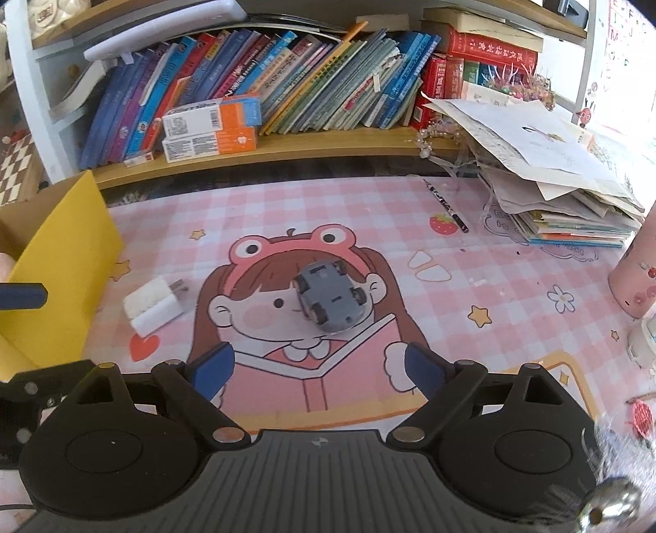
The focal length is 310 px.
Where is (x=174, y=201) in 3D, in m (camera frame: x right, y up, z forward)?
(-0.214, 0.106, 0.412)

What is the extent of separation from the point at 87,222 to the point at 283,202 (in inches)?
9.86

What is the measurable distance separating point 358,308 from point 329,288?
27mm

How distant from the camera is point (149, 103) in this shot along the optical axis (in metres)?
0.386

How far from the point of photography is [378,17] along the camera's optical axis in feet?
1.244

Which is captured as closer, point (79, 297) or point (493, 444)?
point (493, 444)

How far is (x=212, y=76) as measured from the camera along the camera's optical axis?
0.380m

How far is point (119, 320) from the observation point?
0.873 feet

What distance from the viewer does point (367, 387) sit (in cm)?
22.2

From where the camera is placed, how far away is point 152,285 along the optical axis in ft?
0.861

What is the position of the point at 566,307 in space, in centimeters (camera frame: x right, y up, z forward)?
(28.2, -3.9, 26.2)

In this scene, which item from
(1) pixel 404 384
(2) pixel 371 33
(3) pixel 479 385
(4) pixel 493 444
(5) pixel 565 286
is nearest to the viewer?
(4) pixel 493 444

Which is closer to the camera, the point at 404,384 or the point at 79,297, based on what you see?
the point at 404,384

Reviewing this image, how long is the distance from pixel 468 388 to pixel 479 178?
47.6 centimetres

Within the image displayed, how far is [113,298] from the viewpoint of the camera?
286mm

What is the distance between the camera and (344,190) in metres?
0.413

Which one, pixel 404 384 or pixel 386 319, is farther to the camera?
pixel 386 319

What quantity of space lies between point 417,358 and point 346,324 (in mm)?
109

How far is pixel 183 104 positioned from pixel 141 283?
30.1cm

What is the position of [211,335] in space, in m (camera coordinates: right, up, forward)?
(-0.095, -0.056, 0.257)

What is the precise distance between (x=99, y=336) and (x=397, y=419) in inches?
11.46

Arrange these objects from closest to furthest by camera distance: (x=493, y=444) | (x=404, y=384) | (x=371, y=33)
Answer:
(x=493, y=444) < (x=404, y=384) < (x=371, y=33)

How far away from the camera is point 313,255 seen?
32.5 centimetres
